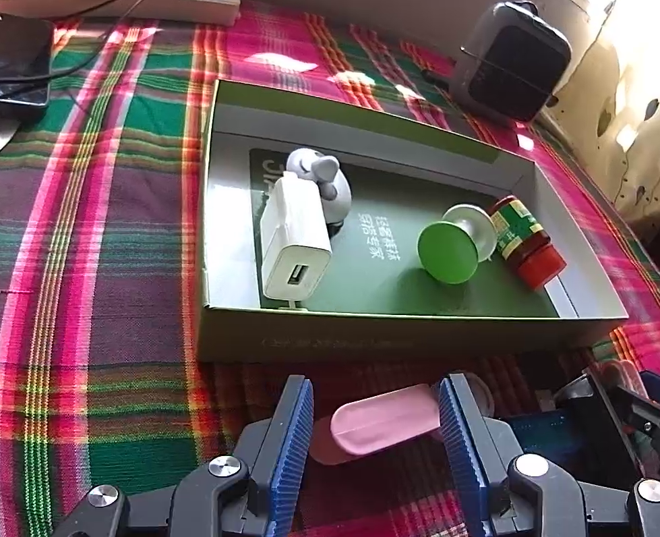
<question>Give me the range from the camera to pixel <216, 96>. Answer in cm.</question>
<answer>21.0</answer>
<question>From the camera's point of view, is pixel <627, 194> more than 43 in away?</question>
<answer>No.</answer>
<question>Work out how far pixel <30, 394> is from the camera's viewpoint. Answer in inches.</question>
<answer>4.4</answer>
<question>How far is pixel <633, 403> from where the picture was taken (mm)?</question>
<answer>166</answer>
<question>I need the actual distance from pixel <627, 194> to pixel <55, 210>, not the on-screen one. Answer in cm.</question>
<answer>72.2</answer>
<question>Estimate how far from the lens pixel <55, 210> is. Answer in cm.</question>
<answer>16.0</answer>
